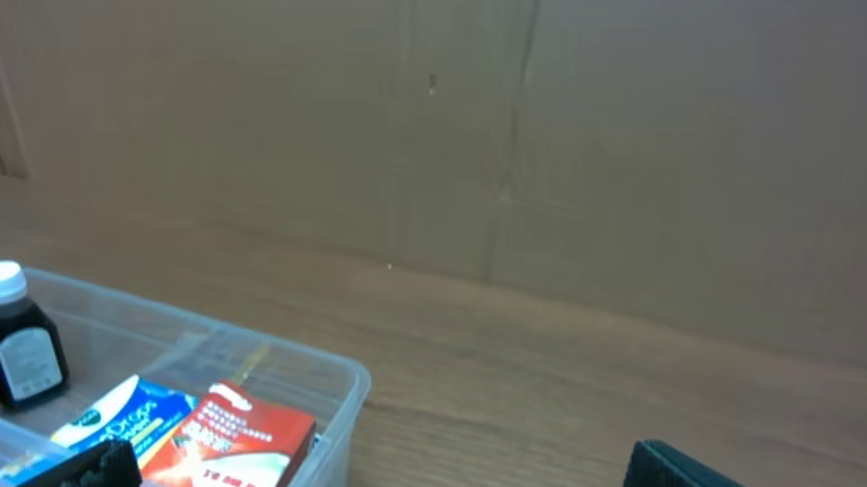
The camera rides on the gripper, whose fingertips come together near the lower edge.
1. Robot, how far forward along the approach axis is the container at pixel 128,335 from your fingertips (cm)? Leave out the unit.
27.0
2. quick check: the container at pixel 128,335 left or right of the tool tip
left
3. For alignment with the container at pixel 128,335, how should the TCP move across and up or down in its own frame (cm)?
19.3 left, 13.2 down
